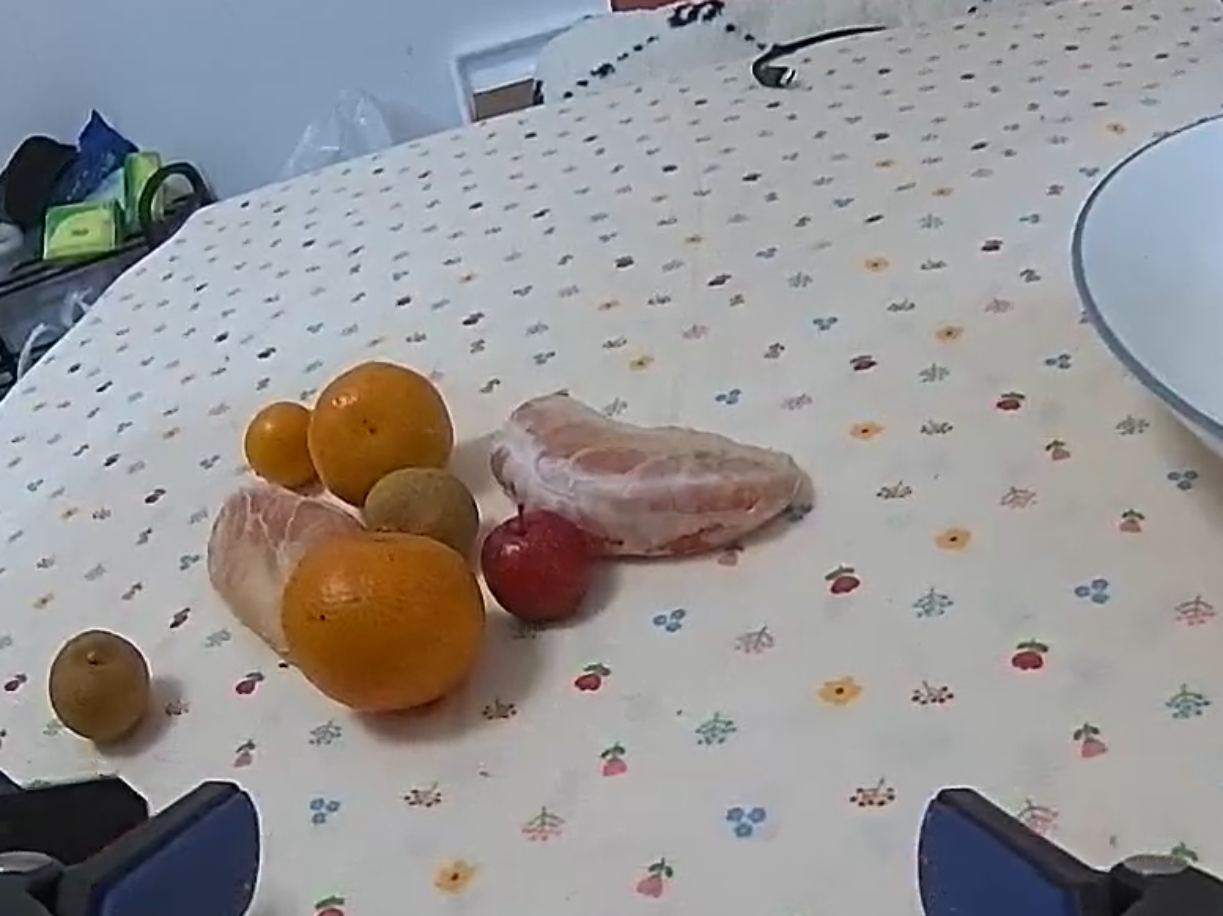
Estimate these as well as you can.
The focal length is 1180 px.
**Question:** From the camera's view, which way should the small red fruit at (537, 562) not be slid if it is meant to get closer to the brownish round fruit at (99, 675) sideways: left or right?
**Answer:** right

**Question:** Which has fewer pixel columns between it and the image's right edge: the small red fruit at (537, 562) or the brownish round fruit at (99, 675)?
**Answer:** the small red fruit

